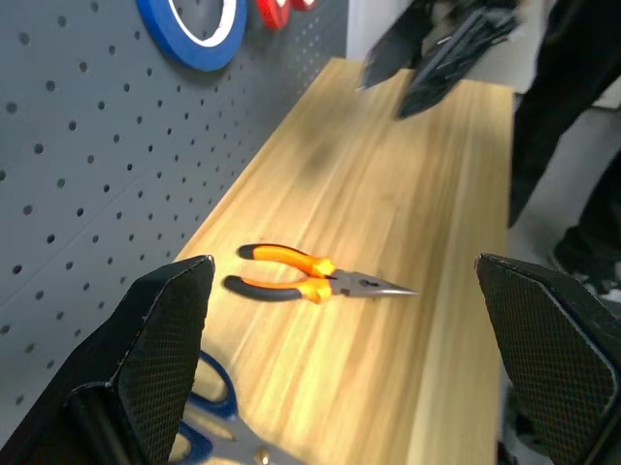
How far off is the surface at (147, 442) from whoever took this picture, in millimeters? 65 millimeters
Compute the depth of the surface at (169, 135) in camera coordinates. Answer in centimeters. 30.3 centimeters
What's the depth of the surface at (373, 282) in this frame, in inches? 12.4 inches
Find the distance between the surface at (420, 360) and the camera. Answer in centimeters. 27.6 centimeters
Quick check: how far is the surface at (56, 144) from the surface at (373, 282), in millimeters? 239 millimeters
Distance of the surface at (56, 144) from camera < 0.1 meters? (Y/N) N
